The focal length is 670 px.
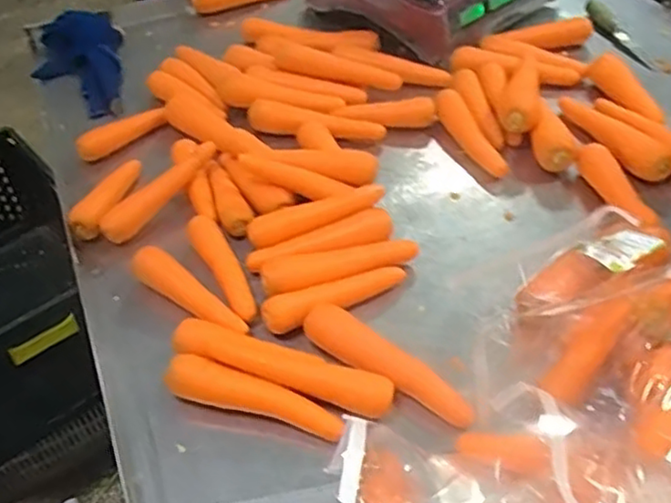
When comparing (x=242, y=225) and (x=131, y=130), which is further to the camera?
(x=131, y=130)

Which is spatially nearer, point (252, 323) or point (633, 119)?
point (252, 323)

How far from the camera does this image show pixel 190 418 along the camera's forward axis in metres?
0.62

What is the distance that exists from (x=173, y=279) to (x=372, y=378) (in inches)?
9.56

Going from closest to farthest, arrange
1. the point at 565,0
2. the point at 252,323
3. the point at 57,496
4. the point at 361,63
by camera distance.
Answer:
the point at 252,323
the point at 361,63
the point at 565,0
the point at 57,496

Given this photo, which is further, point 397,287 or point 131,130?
point 131,130

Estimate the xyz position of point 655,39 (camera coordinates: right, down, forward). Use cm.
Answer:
(52.1, -34.7, 112.7)

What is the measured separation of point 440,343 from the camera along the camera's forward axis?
0.70m

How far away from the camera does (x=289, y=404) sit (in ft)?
2.04

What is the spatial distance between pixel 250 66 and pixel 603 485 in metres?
0.77

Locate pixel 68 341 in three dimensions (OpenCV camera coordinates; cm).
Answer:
(-45.7, 15.4, 112.1)

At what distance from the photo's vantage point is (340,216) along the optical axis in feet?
2.55

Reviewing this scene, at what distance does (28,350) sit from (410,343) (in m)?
0.71

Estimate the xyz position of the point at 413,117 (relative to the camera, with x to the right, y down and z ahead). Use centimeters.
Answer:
(11.0, -19.1, 95.9)

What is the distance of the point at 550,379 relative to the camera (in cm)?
62.0

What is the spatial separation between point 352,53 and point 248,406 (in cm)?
65.7

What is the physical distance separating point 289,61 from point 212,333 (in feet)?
1.81

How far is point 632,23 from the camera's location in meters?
1.15

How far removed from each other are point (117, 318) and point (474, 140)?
524 mm

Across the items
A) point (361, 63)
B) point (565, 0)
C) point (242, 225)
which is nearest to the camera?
point (242, 225)

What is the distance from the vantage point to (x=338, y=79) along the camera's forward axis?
1.02 meters

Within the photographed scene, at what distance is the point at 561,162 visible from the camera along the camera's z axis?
865 mm

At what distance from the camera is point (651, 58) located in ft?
3.62
